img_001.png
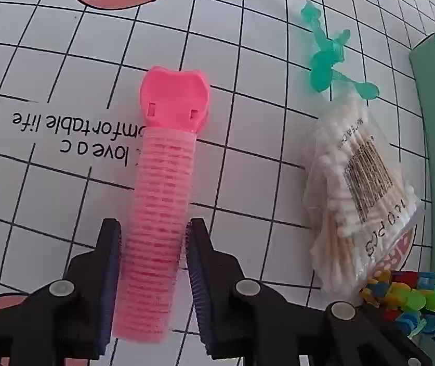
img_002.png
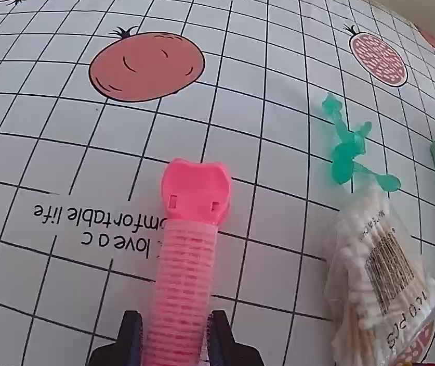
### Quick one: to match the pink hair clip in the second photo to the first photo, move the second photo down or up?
up

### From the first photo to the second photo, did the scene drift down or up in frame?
down

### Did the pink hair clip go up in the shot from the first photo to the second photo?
no

